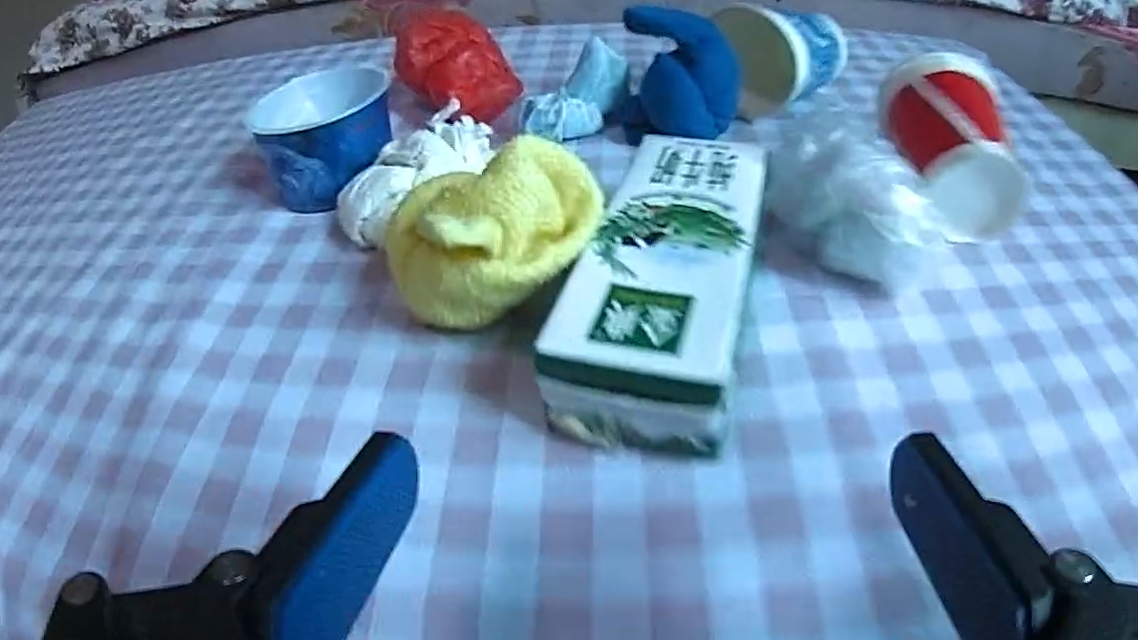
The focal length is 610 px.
pixel of the blue cloth:
(683, 79)
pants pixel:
Pants not found.
tipped red cup position in the image:
(952, 134)
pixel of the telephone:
Not in the image.
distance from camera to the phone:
No phone in this image.
